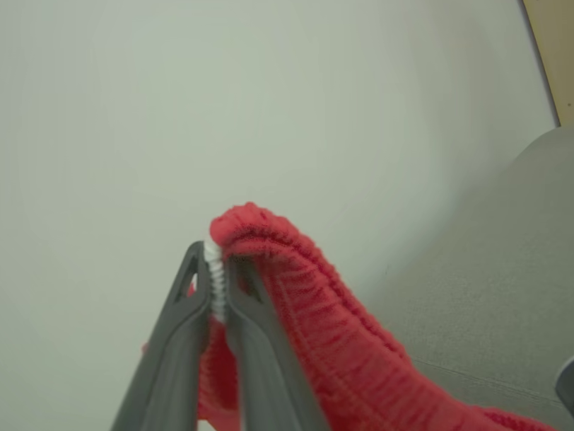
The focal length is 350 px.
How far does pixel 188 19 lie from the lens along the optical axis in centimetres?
72.2

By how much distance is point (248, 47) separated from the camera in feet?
2.66

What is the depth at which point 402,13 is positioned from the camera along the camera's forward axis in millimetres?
1122

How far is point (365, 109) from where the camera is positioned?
3.366 feet

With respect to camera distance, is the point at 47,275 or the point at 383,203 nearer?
the point at 47,275

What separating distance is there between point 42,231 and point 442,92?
1.24 m

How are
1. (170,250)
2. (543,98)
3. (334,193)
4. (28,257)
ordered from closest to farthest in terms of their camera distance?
(28,257), (170,250), (334,193), (543,98)

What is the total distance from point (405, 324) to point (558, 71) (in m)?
1.51

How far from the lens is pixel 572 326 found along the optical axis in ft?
1.53

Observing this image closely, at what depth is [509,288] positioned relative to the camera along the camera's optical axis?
1.865ft

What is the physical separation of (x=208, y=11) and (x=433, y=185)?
0.86 meters

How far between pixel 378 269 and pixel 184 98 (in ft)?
2.33

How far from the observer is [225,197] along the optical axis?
0.78 meters

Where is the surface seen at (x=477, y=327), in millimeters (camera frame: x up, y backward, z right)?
(-155, -533, 260)

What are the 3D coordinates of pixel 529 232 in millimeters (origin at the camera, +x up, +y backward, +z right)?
(-30, -688, 425)

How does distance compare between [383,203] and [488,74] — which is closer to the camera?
[383,203]

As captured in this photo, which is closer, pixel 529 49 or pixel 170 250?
pixel 170 250

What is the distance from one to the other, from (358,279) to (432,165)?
1.525ft

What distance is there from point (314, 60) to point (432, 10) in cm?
56.6

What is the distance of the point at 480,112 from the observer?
1352 mm

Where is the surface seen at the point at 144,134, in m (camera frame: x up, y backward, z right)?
(0.167, -0.670, -0.291)

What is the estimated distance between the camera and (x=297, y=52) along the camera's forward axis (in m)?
0.89

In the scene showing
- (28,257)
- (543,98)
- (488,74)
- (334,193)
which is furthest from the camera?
(543,98)
